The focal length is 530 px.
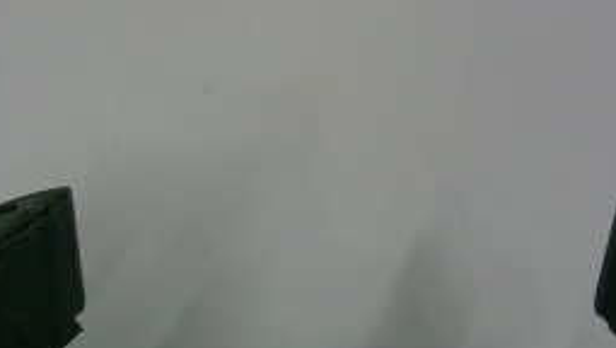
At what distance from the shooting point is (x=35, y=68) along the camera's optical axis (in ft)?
0.51

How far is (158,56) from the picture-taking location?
0.17m

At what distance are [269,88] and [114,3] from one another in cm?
6.1

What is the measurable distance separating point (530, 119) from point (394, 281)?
8.8cm

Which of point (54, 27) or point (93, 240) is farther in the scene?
point (54, 27)

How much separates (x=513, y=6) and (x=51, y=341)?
0.715ft

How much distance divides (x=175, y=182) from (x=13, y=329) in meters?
0.08

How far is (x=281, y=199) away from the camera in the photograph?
0.15 metres

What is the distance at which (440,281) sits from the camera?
14.8cm

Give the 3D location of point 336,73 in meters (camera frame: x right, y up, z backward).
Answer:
(0.010, 0.034, -0.182)

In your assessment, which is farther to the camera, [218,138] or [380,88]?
[380,88]

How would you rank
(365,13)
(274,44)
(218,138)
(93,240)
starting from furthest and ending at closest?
(365,13)
(274,44)
(218,138)
(93,240)

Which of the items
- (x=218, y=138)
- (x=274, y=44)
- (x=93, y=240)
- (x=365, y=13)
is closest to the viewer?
(x=93, y=240)

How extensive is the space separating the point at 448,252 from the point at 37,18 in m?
0.15

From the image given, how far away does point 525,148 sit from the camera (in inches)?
7.21

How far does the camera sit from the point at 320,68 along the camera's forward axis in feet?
0.60

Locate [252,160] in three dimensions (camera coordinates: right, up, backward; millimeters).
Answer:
(-17, 4, -155)

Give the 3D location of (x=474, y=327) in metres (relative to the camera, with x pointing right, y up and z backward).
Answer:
(0.045, -0.042, -0.142)

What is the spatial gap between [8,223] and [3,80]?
3.81 inches

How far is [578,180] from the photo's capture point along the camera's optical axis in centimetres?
18.1

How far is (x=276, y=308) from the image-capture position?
13.3cm

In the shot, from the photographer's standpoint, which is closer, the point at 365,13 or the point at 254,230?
the point at 254,230

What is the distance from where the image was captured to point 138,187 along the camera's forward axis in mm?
142
